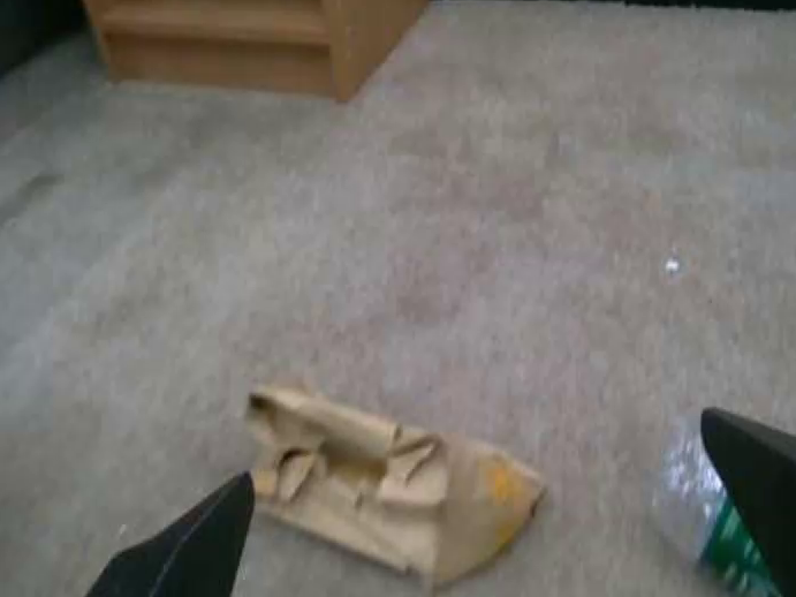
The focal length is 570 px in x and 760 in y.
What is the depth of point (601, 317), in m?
0.432
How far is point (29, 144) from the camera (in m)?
0.707
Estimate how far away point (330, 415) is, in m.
0.310
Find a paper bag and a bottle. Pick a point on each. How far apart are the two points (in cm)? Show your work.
Paper bag: pixel (387, 490), depth ≈ 30.2 cm
Bottle: pixel (707, 518), depth ≈ 27.7 cm
Gap in the image plane ≈ 16.0 cm
Depth gap = 30.2 - 27.7 = 2.5 cm
Distance = √(gap in the image plane² + depth gap²) = √(16.0² + 2.5²) = 16.2 cm
